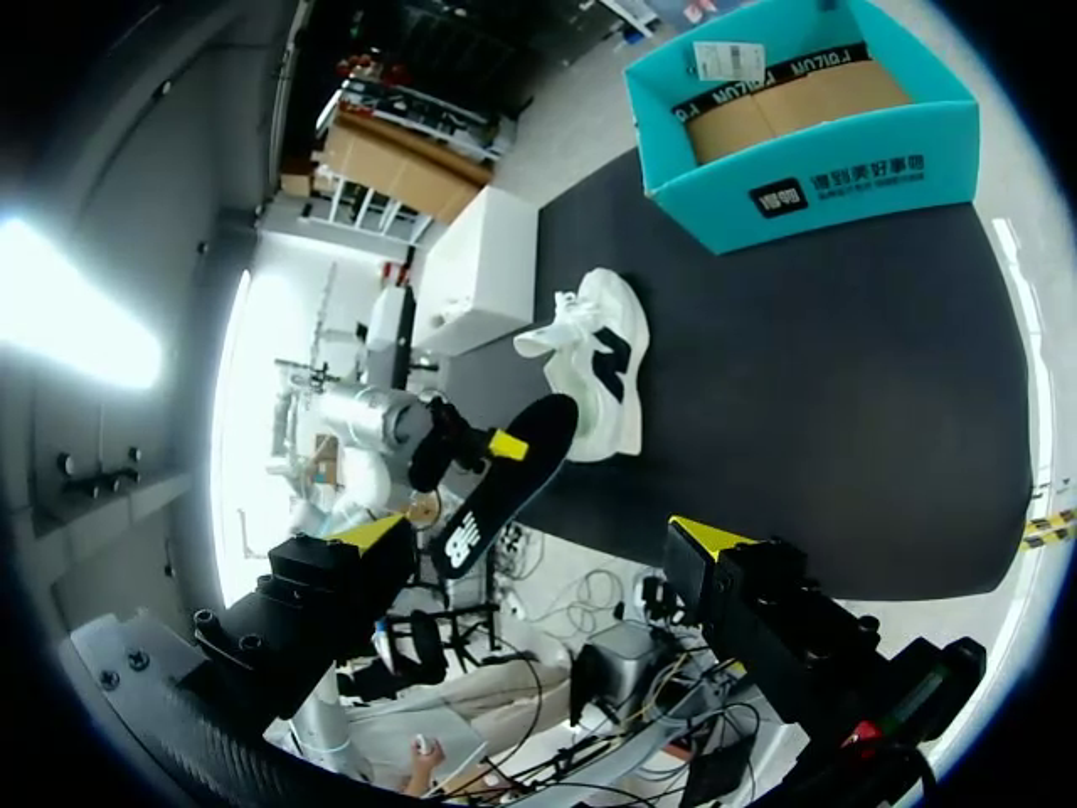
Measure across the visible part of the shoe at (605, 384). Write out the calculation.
Real size ≈ 25.4 cm
Edge pixels: (562, 293), (638, 453)
Apparent size = √((638 − 562)² + (453 − 293)²) = 177 px
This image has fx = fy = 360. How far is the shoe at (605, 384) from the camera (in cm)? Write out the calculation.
Distance from the camera = focal length × real size / apparent size = 360 × 25.4 / 177 = 51.7 cm
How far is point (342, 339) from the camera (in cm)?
358.2
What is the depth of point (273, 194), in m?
3.62
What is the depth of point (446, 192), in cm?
318.9
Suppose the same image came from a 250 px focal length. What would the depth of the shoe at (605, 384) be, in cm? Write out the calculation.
Distance from the camera = focal length × real size / apparent size = 250 × 25.4 / 177 = 35.9 cm
